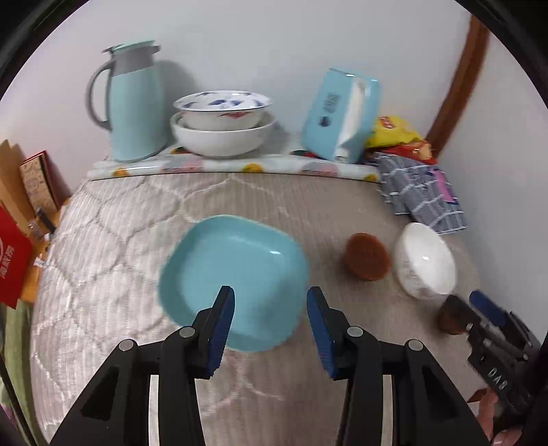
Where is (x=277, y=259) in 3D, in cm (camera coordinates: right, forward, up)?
(0.8, 24.7, -2.4)

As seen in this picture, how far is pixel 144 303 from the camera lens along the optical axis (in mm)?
203

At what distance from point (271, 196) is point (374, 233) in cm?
18.3

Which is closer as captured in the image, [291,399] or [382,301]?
[291,399]

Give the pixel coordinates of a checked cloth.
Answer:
(421,189)

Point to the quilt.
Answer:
(113, 240)

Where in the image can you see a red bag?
[14,261]

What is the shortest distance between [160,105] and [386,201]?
487 millimetres

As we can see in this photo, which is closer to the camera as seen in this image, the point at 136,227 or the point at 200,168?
the point at 136,227

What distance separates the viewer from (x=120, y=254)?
0.23 meters

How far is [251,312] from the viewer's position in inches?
8.46

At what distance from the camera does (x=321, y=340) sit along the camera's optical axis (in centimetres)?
8.3

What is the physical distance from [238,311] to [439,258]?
1.045 ft

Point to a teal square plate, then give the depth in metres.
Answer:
[236, 274], 0.235 metres

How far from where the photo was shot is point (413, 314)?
24.5 centimetres

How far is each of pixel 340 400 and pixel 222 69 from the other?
1.956 feet

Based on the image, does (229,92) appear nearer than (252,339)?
No

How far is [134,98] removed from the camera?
0.24 metres

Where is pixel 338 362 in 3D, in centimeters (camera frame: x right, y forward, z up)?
(2.5, 6.6, -4.6)

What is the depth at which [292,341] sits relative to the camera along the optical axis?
0.21 m

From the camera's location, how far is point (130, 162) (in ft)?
1.08

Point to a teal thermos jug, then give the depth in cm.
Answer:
(134, 103), 25.0 cm
